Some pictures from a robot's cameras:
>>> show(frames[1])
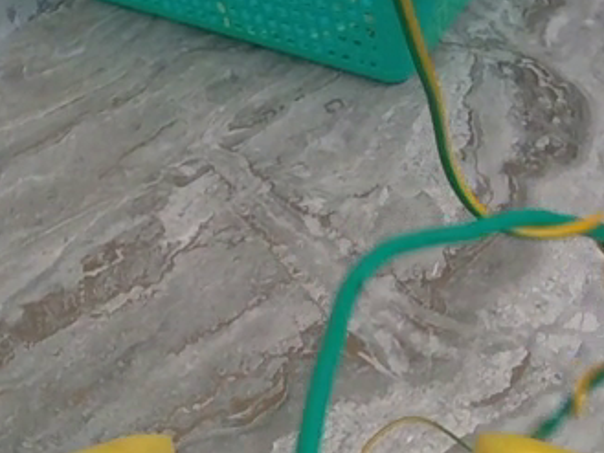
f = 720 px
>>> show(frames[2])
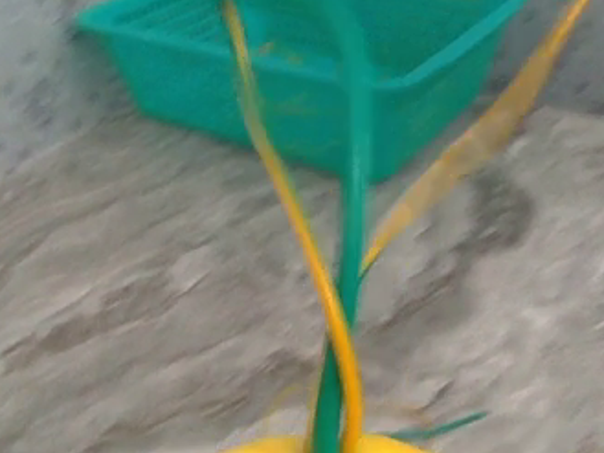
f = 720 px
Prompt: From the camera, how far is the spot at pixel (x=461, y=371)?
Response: Approx. 41.1 cm.

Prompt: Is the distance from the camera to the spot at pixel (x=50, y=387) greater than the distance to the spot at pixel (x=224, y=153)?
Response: Nope.

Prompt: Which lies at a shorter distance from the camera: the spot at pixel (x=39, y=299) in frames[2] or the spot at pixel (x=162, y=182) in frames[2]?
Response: The spot at pixel (x=39, y=299) in frames[2].

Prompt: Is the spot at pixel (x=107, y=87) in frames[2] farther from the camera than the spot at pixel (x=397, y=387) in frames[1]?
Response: Yep.

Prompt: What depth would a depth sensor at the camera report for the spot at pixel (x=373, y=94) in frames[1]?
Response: Approx. 47.1 cm.

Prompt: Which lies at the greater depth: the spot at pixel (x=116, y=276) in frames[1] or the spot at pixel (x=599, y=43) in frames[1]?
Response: The spot at pixel (x=599, y=43) in frames[1].

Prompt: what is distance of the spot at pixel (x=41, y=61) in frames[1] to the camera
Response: Approx. 52.1 cm.

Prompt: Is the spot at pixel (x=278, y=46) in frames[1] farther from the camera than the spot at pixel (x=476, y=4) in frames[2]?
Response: Nope.

